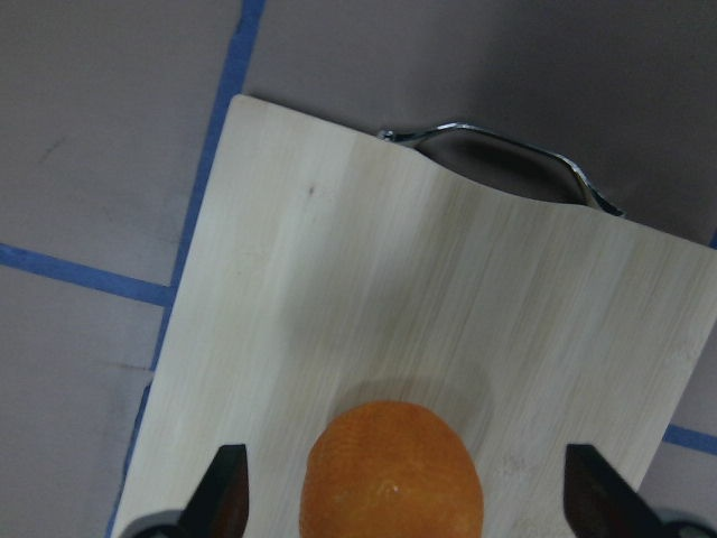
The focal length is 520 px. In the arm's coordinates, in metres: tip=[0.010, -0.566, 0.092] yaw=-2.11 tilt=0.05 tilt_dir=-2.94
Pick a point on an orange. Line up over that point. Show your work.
Orange: pixel (392, 472)
Going straight down, the gripper lands at: (383, 369)
Gap right in the image ≈ -0.001 m
Gap up in the image ≈ -0.017 m
Image right, in the arm's axes = (cos(yaw), sin(yaw)) = (cos(-2.11), sin(-2.11)) = (-0.513, -0.858)
Image up, in the arm's axes = (-sin(yaw), cos(yaw)) = (0.858, -0.513)
Move = gap right × image right + gap up × image up = -0.001 × (-0.513, -0.858) + (-0.017) × (0.858, -0.513) = (-0.014, 0.010) m
New position = tip + move = (0.010, -0.566) + (-0.014, 0.010) = (-0.004, -0.556) m
Length of the move = √((-0.014)² + 0.010²) = 0.017 m
Lined up already (within 0.02 m)? 0.017 < 0.02, so yes
